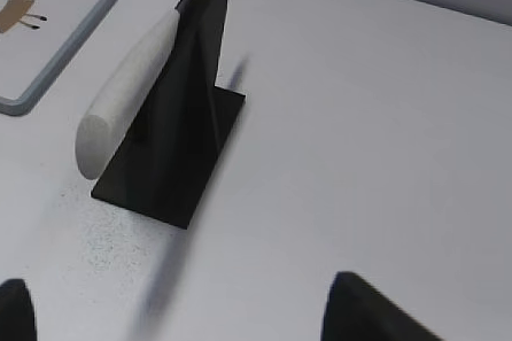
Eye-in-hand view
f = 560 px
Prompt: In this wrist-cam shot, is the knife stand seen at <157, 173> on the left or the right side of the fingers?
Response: left

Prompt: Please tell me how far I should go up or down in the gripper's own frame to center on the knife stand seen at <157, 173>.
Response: 2.8 in down

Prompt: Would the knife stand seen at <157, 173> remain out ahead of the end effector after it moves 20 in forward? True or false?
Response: False

